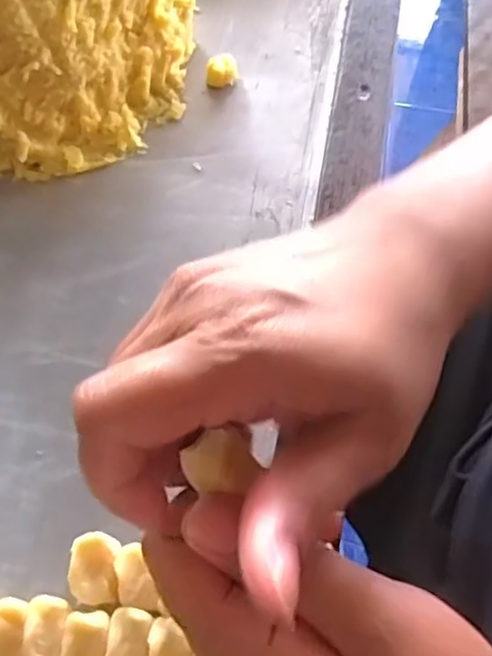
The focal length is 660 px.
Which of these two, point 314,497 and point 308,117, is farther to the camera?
point 308,117

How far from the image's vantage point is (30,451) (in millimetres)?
318

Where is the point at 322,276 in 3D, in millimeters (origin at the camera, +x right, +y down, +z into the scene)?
(24, -17, 210)

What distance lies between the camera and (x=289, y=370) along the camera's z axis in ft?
0.604

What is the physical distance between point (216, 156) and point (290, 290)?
22.9cm

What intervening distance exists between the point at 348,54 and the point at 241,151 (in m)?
0.109

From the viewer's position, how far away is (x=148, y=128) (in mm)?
411

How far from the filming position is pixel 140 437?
0.177 meters

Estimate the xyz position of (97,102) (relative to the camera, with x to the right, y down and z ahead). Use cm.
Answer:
(-9.1, -13.9, 39.3)

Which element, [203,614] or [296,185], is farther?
[296,185]

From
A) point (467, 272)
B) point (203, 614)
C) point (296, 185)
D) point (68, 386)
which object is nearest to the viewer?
point (203, 614)

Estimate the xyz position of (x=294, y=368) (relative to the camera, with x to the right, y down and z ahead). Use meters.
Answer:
(0.013, 0.011, 0.184)

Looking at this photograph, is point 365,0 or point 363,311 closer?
point 363,311

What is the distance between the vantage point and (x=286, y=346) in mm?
183

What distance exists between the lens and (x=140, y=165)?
399 millimetres

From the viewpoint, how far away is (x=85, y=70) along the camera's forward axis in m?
0.370

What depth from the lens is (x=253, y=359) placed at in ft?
0.592

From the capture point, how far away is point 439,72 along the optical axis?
4.732 feet

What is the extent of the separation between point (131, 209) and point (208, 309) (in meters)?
0.215

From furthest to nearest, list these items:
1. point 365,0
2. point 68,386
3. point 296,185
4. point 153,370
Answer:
point 365,0 > point 296,185 > point 68,386 > point 153,370

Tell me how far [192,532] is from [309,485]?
0.122 feet

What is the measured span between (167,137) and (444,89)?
1.202 meters

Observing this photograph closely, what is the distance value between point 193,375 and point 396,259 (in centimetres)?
8.7
